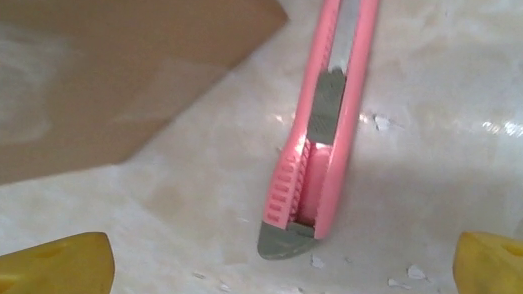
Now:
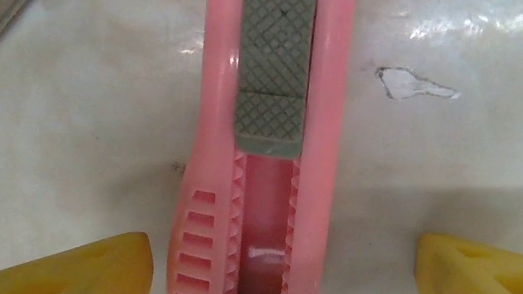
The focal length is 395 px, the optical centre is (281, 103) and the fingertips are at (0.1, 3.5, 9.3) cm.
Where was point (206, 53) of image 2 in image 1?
[300, 99]
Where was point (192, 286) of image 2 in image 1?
[278, 200]
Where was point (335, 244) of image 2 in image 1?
[347, 198]
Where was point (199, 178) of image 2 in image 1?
[289, 150]
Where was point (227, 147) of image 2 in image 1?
[302, 137]
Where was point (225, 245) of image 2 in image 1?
[295, 182]
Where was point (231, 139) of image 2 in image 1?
[305, 134]
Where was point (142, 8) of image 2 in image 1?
[275, 79]
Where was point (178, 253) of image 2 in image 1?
[274, 184]
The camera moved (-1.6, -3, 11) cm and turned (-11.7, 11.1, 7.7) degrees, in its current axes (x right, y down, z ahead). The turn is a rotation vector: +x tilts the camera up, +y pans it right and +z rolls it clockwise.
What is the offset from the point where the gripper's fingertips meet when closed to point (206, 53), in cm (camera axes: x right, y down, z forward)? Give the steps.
Same point in image 1: (300, 99)
Lens distortion: small
Without the rotation = (300, 99) rotated by (11.7, -11.1, -7.7) degrees = (216, 19)
Shift in y = 19 − 53 = -34 px
Pixels from centre = 19 − 103 = -84 px
Depth = (focal length × move down − pixels from centre × move ahead) ÷ shift = (395 × (-3) − (-84) × 11) ÷ (-34) = (-1185 − (-924)) ÷ (-34) = -261 ÷ (-34) = 7.7 cm
Right of the camera = (x − centre x) × depth ÷ focal length = (206 − 281) × 7.7 ÷ 395 = -1.5 cm
Down from the camera = (y − centre y) × depth ÷ focal length = (53 − 103) × 7.7 ÷ 395 = -1.0 cm
From the fingertips = (right, down, depth) − fingertips = (-1.5, -1.0, 7.7) − (0.1, 3.5, 9.3) = (-1.6, -4.5, -1.6) cm
Between the fingers? no
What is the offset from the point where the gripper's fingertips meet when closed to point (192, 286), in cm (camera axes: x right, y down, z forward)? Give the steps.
Same point in image 1: (278, 200)
Lens distortion: small
Without the rotation = (278, 200) rotated by (11.7, -11.1, -7.7) degrees = (209, 123)
Shift in y = 123 − 286 = -163 px
Pixels from centre = 123 − 103 = 20 px
Depth = (focal length × move down − pixels from centre × move ahead) ÷ shift = (395 × (-3) − 20 × 11) ÷ (-163) = (-1185 − 220) ÷ (-163) = -1405 ÷ (-163) = 8.6 cm
Right of the camera = (x − centre x) × depth ÷ focal length = (192 − 281) × 8.6 ÷ 395 = -1.9 cm
Down from the camera = (y − centre y) × depth ÷ focal length = (286 − 103) × 8.6 ÷ 395 = 4.0 cm
From the fingertips = (right, down, depth) − fingertips = (-1.9, 4.0, 8.6) − (0.1, 3.5, 9.3) = (-2.0, 0.5, -0.7) cm
Between the fingers? maybe
